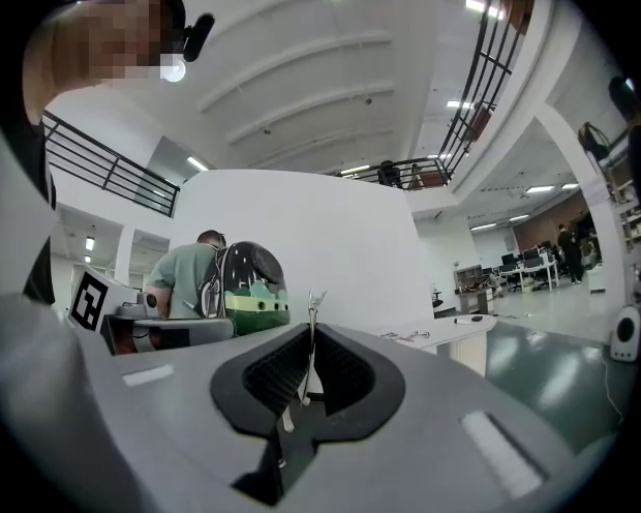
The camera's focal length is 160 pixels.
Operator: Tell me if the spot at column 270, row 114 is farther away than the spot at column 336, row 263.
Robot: yes
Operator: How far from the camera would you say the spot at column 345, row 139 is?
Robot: around 4.63m
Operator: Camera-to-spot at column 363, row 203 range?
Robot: around 1.51m
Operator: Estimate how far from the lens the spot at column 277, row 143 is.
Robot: around 4.58m
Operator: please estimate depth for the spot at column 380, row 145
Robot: around 4.92m
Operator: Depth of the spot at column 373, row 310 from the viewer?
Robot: around 1.31m
